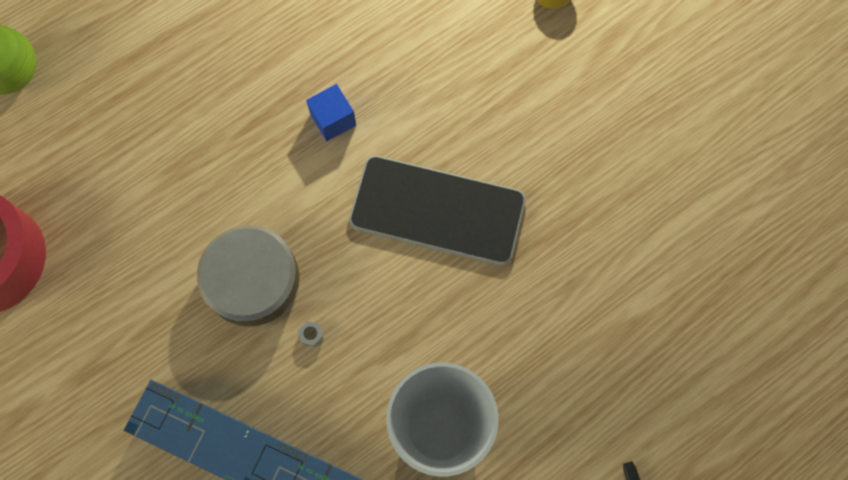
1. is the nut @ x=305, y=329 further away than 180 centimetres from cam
No.
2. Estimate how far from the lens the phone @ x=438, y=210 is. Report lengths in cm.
~81.4 centimetres.
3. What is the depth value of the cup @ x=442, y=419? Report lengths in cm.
~76.7 centimetres.
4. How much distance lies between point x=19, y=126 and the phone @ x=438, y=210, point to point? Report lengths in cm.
~40.2 centimetres.
